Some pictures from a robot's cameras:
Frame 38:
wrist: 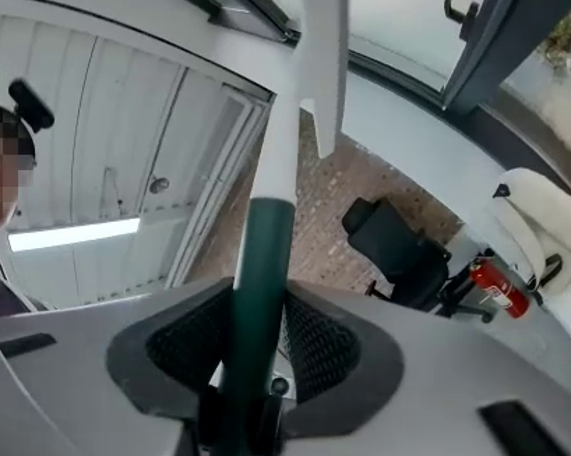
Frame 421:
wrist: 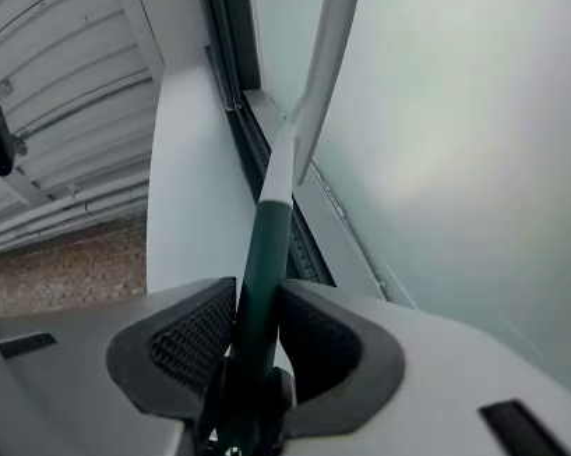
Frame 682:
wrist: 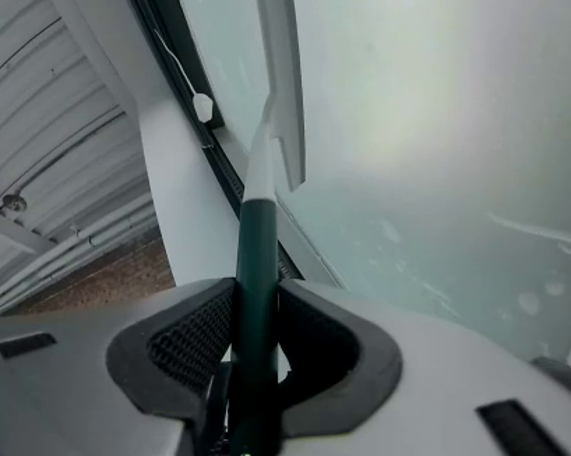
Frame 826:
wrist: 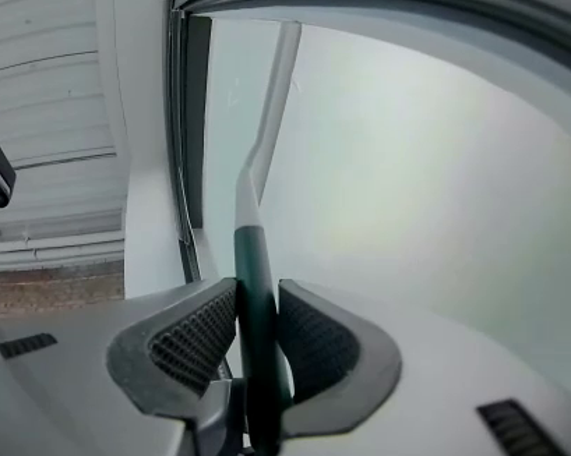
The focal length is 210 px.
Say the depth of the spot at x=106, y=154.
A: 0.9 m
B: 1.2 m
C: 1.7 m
B
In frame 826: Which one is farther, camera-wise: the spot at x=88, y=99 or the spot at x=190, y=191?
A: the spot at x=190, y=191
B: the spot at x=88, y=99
B
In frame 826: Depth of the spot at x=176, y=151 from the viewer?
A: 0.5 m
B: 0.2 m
A
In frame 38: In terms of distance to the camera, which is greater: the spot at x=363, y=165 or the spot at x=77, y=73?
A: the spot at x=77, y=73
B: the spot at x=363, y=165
B
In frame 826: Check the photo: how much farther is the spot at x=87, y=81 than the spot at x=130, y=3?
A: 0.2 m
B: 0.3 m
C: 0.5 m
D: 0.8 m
B
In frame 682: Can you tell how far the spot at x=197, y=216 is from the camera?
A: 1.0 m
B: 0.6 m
B
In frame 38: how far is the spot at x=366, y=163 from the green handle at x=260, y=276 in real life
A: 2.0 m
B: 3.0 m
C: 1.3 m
A
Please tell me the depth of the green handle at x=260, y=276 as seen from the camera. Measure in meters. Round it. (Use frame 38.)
0.1 m.
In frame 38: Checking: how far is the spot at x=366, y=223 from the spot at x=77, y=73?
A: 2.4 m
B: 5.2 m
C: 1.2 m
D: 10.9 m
A
